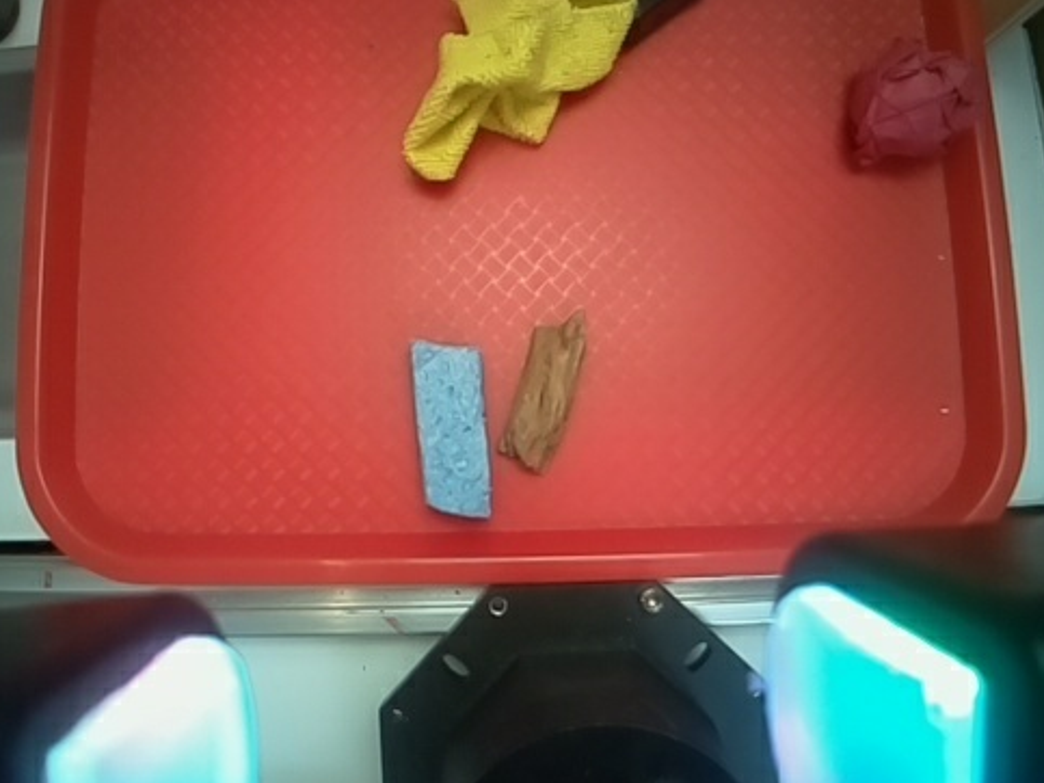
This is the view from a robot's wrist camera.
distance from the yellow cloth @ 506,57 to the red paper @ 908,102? 16.1cm
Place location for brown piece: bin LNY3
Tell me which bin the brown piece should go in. The brown piece should go in bin LNY3.
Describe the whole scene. A red tray with a textured surface holds a yellow cloth, a crumpled dark pink ball, a blue sponge-like strip and a brown piece that looks like wood or bark. A dark object is partly visible beside the cloth at the top. Below the tray are a black mounting part and two blurry gripper fingers with brightly lit, shiny surfaces.
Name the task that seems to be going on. Picking up small items from a tray
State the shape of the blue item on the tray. A rough rectangular strip
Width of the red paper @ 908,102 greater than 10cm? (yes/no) no
